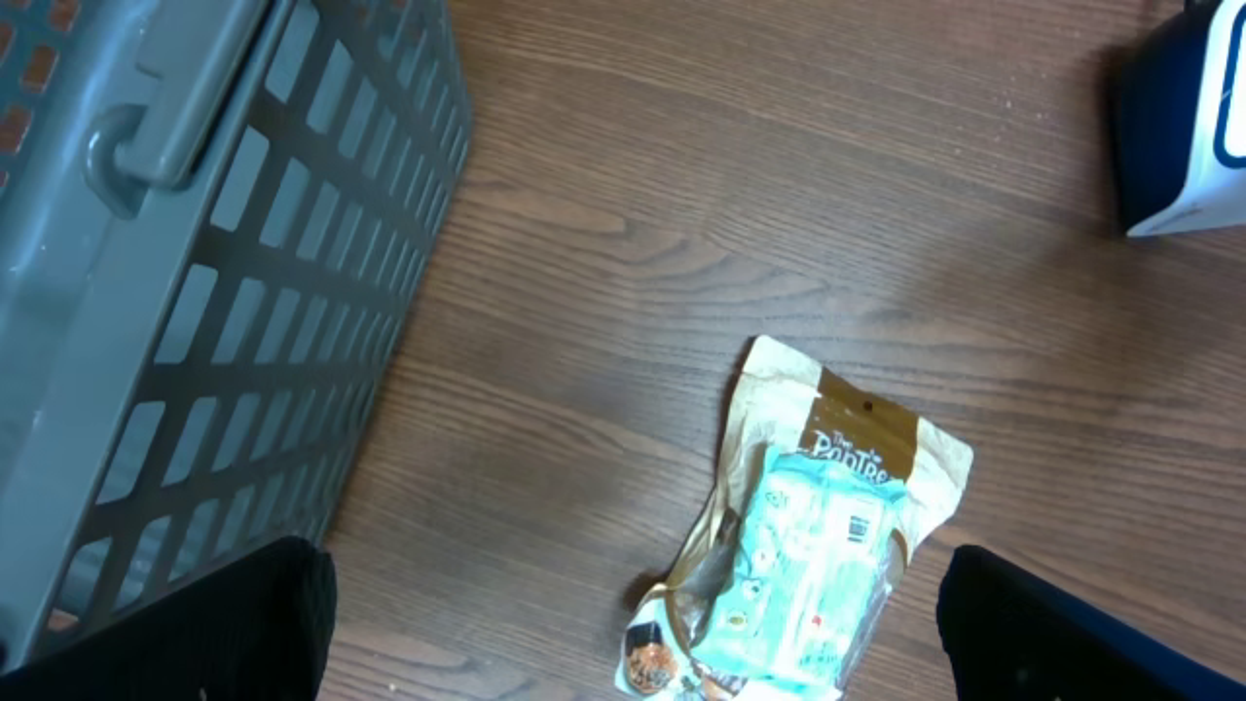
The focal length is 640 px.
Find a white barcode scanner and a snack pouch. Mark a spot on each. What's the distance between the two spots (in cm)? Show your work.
White barcode scanner: pixel (1178, 110), depth: about 34.2 cm
Snack pouch: pixel (842, 470), depth: about 34.8 cm
Offset across the image: about 26.9 cm
Depth offset = 34.8 - 34.2 = 0.6 cm
Total distance = sqrt(offset across the image^2 + depth offset^2) = sqrt(26.9^2 + 0.6^2) = 26.9 cm
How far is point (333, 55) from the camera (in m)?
0.19
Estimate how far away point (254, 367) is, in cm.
20.9
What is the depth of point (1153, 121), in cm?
36.2
